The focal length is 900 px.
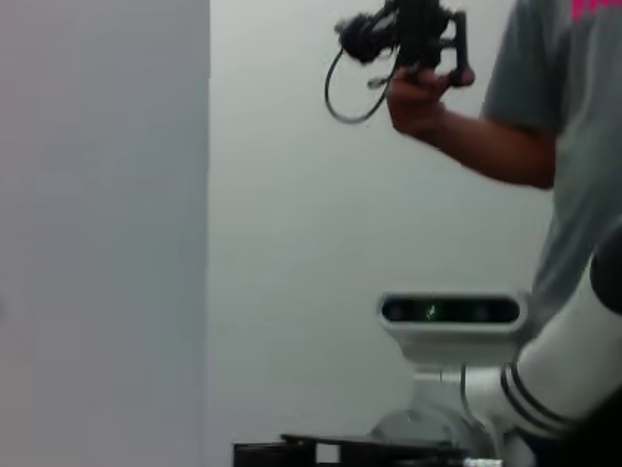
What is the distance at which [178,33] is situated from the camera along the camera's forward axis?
948 mm

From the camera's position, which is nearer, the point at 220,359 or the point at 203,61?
the point at 203,61

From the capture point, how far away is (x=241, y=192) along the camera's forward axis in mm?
2339

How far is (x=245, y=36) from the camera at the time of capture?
7.679 feet

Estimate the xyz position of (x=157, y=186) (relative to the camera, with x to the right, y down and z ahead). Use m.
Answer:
(-0.162, -0.049, 0.940)

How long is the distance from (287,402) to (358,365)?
0.21 metres

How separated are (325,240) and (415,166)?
0.31 metres

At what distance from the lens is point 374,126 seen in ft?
7.83

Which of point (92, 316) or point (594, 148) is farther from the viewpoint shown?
point (594, 148)

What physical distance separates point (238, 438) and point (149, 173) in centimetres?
151.6

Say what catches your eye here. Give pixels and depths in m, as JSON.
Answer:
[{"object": "plain white wall", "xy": [6, 113], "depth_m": 0.909}]

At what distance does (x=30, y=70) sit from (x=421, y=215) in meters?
1.60

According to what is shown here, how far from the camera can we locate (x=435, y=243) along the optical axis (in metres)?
2.41

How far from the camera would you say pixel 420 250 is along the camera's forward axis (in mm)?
2404

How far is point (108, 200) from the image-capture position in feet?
3.04

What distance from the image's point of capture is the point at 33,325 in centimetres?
90.8

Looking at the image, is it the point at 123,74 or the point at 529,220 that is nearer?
the point at 123,74

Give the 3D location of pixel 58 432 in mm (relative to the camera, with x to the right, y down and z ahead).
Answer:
(-258, 204, 909)
